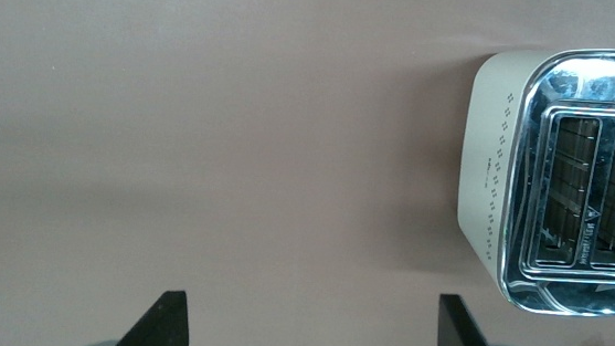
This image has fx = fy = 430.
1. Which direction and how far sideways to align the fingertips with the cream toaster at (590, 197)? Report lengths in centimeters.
right by 23.3 centimeters
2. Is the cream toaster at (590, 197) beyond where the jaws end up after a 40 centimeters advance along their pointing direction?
nope
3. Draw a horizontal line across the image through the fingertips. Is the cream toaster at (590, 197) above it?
yep
